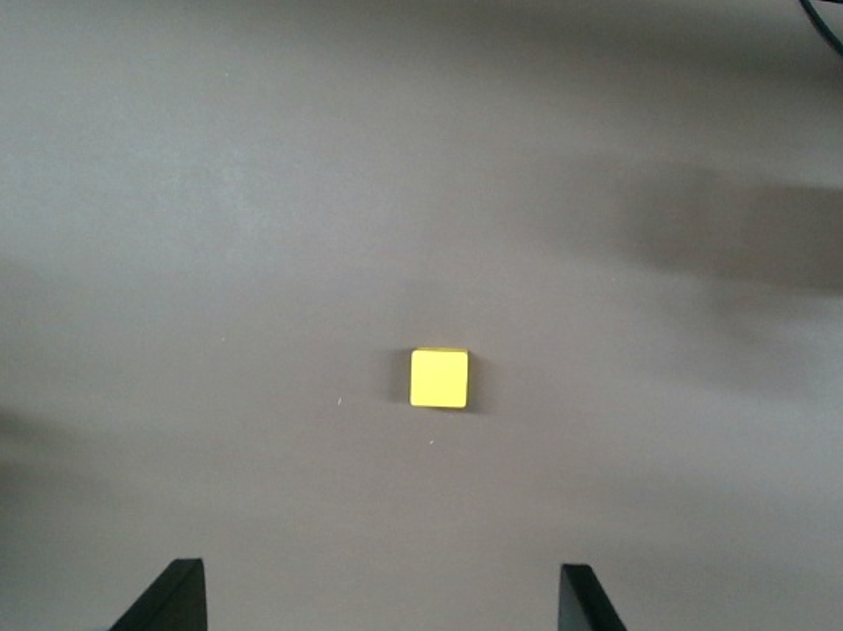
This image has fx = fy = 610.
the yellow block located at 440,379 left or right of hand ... Right
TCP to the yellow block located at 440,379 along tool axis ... 0.37m
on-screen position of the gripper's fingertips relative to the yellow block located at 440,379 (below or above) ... Below
